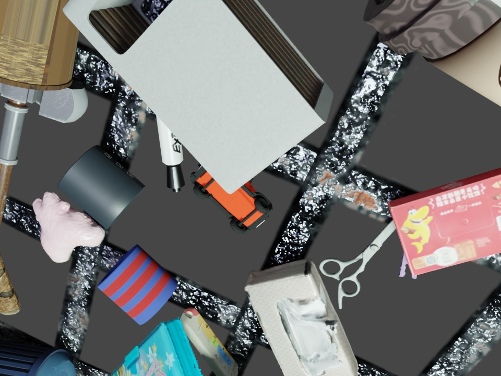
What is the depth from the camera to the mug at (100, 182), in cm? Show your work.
Opposite edges: (73, 163), (125, 208)
Actual size parallel to the image plane ≈ 8.6 cm
Size in the image = √((125 − 73)² + (208 − 163)²) = 69 px
Focal length ≈ 480 px
Depth = focal length × actual size ÷ size in the image = 480 × 8.6 ÷ 69 = 59.8 cm
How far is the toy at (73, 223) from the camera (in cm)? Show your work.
Opposite edges: (36, 198), (92, 247)
Actual size parallel to the image plane ≈ 9.9 cm
Size in the image = √((92 − 36)² + (247 − 198)²) = 74 px
Depth = focal length × actual size ÷ size in the image = 480 × 9.9 ÷ 74 = 64.2 cm
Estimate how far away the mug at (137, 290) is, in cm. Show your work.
Opposite edges: (116, 263), (163, 306)
Actual size parallel to the image plane ≈ 8.6 cm
Size in the image = √((163 − 116)² + (306 − 263)²) = 64 px
Depth = focal length × actual size ÷ size in the image = 480 × 8.6 ÷ 64 = 64.5 cm
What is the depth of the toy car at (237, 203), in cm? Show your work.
Opposite edges: (199, 165), (260, 224)
Actual size parallel to the image plane ≈ 9.9 cm
Size in the image = √((260 − 199)² + (224 − 165)²) = 85 px
Depth = focal length × actual size ÷ size in the image = 480 × 9.9 ÷ 85 = 55.9 cm
